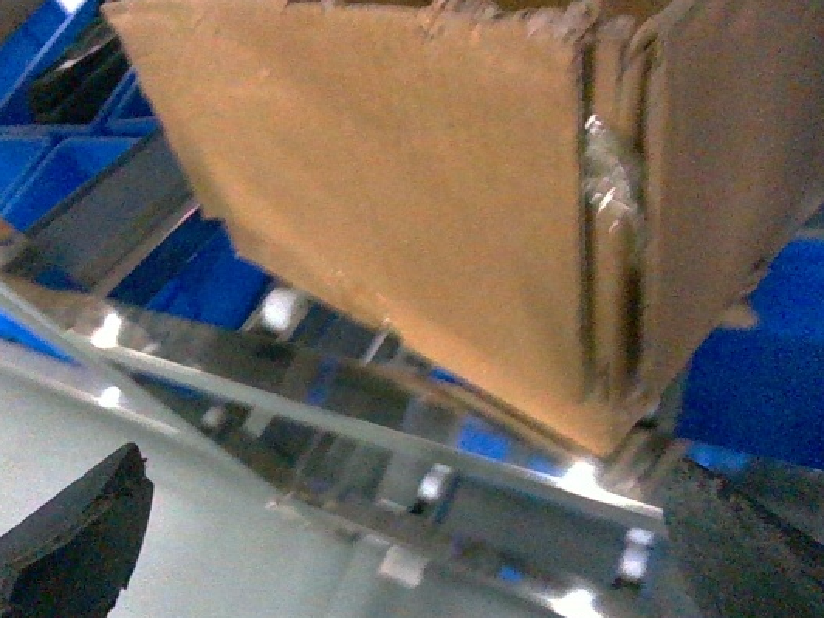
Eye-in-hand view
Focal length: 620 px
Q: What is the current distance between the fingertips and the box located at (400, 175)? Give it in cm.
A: ~15.0 cm
